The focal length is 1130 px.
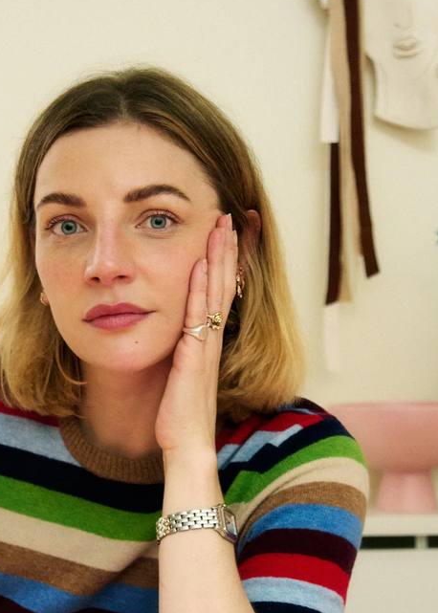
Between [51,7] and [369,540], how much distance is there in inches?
52.1

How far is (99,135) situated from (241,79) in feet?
4.55

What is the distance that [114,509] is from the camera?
3.71ft

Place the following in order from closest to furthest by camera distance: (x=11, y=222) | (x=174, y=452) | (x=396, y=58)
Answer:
1. (x=174, y=452)
2. (x=11, y=222)
3. (x=396, y=58)

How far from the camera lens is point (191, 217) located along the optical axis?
116 centimetres

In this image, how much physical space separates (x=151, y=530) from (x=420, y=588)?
3.43 ft

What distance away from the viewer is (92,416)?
1208 mm

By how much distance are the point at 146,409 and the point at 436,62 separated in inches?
57.0

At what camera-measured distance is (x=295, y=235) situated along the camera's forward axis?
2.46 m

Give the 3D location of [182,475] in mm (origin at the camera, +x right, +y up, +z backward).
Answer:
(-35, -159, -1049)

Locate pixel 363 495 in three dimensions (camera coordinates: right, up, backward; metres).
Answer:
(0.14, -0.19, -1.11)

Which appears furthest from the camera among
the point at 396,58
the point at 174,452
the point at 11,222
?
the point at 396,58

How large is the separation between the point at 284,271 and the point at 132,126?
0.27 meters

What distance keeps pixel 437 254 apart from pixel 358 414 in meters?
0.49

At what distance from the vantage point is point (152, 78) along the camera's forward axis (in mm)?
1198

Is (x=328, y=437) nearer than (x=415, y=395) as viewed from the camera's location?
Yes

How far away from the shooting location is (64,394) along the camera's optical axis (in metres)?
1.19

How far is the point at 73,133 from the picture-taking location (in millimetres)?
1157

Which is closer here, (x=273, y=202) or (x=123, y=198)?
(x=123, y=198)

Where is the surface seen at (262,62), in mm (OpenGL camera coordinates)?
(93, 526, -2481)

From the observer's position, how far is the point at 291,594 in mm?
981

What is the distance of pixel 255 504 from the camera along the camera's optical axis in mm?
1092
